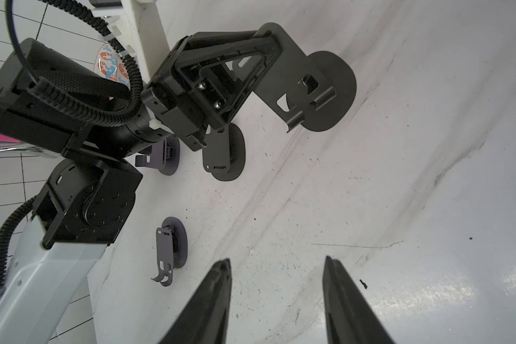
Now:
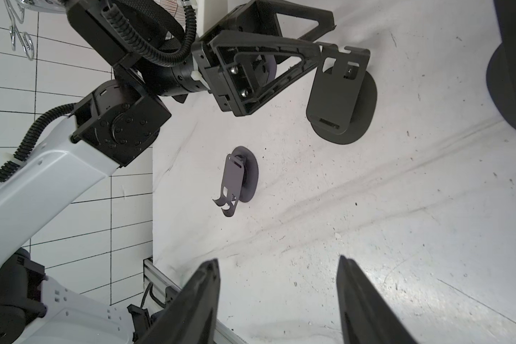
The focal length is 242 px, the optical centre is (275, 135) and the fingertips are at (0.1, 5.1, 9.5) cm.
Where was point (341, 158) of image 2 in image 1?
[236, 189]
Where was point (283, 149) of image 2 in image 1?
[199, 203]
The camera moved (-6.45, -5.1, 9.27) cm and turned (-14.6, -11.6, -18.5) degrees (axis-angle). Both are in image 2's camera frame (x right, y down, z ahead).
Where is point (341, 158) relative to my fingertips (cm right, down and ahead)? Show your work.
Match in image 1: (236, 189)
Lens distortion: small
With the camera's turn undone = (236, 189) rotated by (14.6, 11.6, 18.5) degrees = (280, 120)
Shift in x = 280 - 341 = -61 px
Pixels from centre = 280 - 275 = 5 px
Depth = (focal length * move right - pixels from centre * move ahead) / shift = (242 * (-6.45) - 5 * 9.27) / (-61) = (-1560.9 - 46.35) / (-61) = -1607.25 / (-61) = 26.3 cm
Right of the camera: about 7.1 cm
Down from the camera: about 2.3 cm
From the fingertips = (right, down, depth) - fingertips = (7.1, 2.3, 26.3) - (0.1, 5.1, 9.5) = (7.0, -2.8, 16.8) cm
Would closing now pinch that exact spot? no
